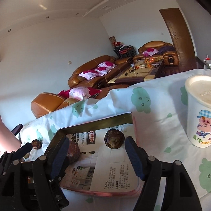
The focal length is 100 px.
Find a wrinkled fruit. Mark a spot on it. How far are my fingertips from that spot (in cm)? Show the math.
Where the fingertips would meet: pixel (97, 139), depth ≈ 12.9 cm
Wrinkled fruit: pixel (114, 138), depth ≈ 18.5 cm
Forward = object depth - fingertip depth = 18.5 - 12.9 = 5.6 cm
Right of the fingertips ≈ 3.4 cm
Down from the fingertips ≈ 1.5 cm
Straight-line distance = sqrt(forward^2 + right^2 + down^2) = sqrt(5.6^2 + 3.4^2 + 1.5^2) = 6.7 cm
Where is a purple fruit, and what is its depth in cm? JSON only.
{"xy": [73, 153], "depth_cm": 18.6}
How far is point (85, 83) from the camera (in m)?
2.173
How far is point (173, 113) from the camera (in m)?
0.169
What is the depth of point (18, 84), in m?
1.715
